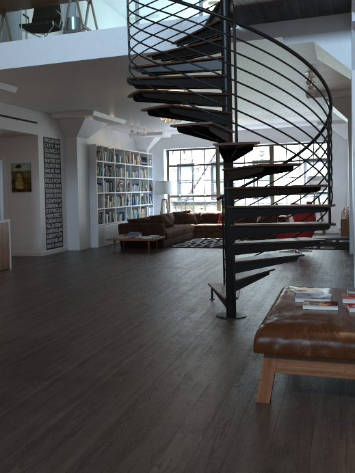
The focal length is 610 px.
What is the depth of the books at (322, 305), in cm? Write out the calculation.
Endpoints: (302, 305), (337, 306)
Physical size ≈ 24.2 cm
Apparent size = sqrt((337 - 302)^2 + (306 - 305)^2) = 35 px
Distance = focal length * physical size / apparent size = 610 * 24.2 / 35 = 421.8 cm
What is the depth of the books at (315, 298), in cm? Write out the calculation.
Endpoints: (294, 297), (332, 297)
Physical size ≈ 27.2 cm
Apparent size = 332 - 294 = 38 px
Distance = focal length * physical size / apparent size = 610 * 27.2 / 38 = 436.6 cm
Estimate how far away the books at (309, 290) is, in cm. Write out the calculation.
Endpoints: (294, 290), (325, 290)
Physical size ≈ 24.6 cm
Apparent size = 325 - 294 = 31 px
Distance = focal length * physical size / apparent size = 610 * 24.6 / 31 = 484.1 cm
